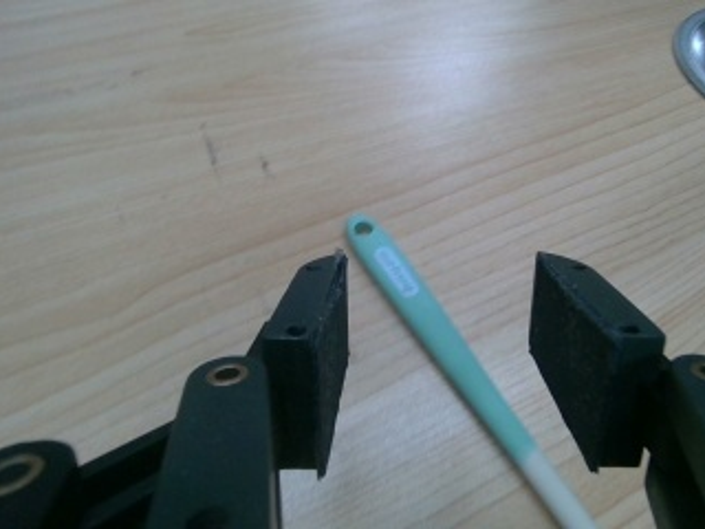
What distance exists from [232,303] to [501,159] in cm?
13.7

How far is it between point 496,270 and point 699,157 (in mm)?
130

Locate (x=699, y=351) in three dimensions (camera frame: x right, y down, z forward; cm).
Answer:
(12.8, 3.2, 16.5)

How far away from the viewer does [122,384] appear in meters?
0.17

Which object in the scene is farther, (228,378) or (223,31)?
(223,31)

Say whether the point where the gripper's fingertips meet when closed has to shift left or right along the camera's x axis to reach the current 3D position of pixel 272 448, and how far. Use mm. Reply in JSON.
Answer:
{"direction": "left", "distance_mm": 29}

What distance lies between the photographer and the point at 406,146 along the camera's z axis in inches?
8.95

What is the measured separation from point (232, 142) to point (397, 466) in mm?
163

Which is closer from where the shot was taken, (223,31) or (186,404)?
(186,404)

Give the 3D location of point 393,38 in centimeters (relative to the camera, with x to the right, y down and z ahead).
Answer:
(2.4, -13.2, 27.8)

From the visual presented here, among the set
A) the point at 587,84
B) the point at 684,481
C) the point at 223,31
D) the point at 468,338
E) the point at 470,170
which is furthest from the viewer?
the point at 223,31

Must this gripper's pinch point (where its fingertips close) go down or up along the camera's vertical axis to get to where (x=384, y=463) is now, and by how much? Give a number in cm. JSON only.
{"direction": "down", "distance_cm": 5.5}

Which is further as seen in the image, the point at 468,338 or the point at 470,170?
the point at 470,170

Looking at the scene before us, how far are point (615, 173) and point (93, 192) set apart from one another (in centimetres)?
23.6

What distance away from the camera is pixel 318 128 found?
23.6cm

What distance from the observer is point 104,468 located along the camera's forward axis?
65 millimetres

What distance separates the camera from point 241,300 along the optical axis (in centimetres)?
18.4

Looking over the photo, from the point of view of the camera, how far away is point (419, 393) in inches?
6.36

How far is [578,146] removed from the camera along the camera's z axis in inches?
8.89

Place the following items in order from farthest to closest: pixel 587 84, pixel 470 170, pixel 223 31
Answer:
pixel 223 31 → pixel 587 84 → pixel 470 170

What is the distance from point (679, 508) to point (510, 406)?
95 millimetres

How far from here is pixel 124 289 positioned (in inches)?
7.42

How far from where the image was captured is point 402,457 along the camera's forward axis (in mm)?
150

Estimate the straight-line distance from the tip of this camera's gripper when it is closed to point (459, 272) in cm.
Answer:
7.9

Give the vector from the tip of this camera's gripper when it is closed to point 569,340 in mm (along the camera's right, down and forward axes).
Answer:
(20, 6, -29)

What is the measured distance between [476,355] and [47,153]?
0.21 meters

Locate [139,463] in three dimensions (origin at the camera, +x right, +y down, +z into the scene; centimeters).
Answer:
(-2.9, 2.7, 6.7)
